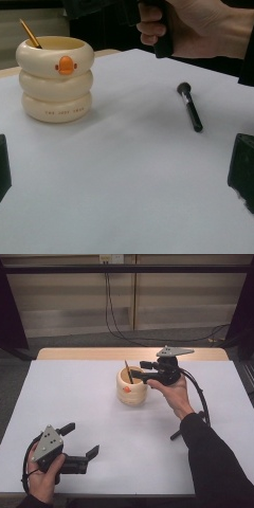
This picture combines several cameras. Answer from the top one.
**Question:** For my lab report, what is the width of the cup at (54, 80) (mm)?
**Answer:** roughly 96 millimeters

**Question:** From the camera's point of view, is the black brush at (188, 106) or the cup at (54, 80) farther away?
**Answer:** the black brush

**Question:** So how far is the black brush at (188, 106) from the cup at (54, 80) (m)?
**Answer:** roughly 0.220 meters

